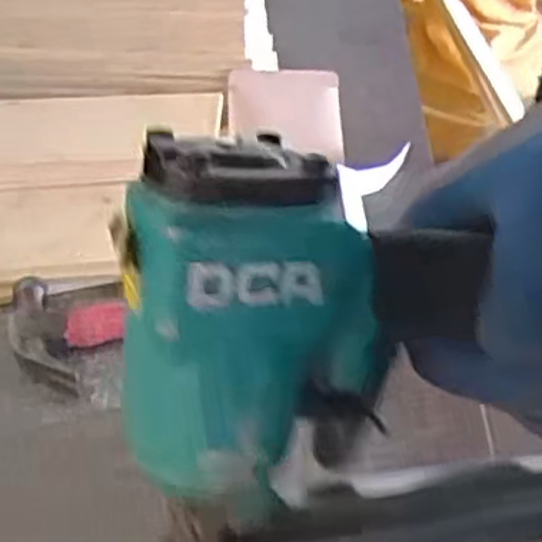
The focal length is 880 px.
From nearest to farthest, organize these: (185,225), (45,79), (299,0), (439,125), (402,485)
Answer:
(185,225) → (402,485) → (45,79) → (299,0) → (439,125)

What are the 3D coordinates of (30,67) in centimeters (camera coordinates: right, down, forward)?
(-26.6, -22.4, 96.3)

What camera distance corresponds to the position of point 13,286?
77.6 centimetres

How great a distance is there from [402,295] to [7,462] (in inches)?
18.46

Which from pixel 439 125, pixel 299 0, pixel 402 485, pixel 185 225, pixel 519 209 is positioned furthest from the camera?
pixel 439 125

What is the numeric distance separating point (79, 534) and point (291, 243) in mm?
433

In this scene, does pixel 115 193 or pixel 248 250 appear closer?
pixel 248 250

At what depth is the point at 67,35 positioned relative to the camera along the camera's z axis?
0.937m

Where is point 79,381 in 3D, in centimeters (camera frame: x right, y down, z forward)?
(-15.0, 8.6, 69.9)

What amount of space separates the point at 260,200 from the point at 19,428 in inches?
19.75

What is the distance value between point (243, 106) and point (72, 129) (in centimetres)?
17.9

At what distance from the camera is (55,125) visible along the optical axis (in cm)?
87.9

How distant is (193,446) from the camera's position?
0.259 m

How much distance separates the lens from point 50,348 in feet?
2.334

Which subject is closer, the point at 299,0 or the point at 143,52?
the point at 143,52

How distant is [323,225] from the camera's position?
0.251 meters

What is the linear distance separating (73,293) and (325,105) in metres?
0.344

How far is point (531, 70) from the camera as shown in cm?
185.1

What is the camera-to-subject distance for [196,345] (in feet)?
0.805

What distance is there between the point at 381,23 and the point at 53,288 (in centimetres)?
59.8

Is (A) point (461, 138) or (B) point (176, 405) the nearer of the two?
(B) point (176, 405)

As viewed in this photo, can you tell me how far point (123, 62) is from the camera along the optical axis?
938 mm

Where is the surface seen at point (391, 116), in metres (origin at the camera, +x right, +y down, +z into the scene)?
(0.134, -0.172, 0.979)
